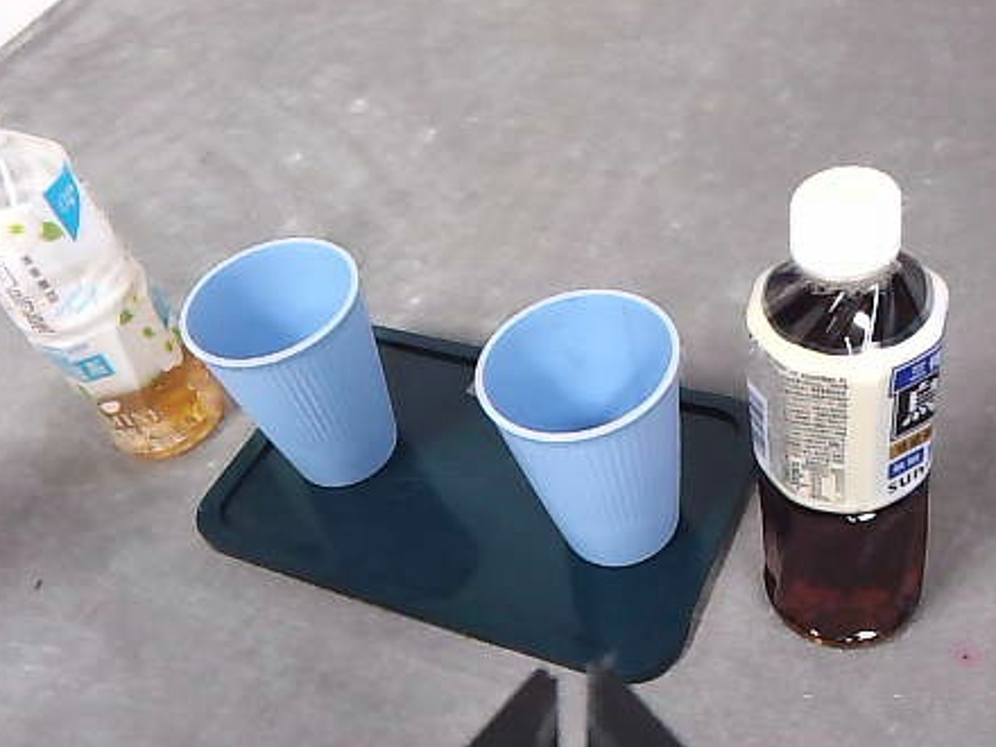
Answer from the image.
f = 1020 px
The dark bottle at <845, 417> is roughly 2.4 in across.
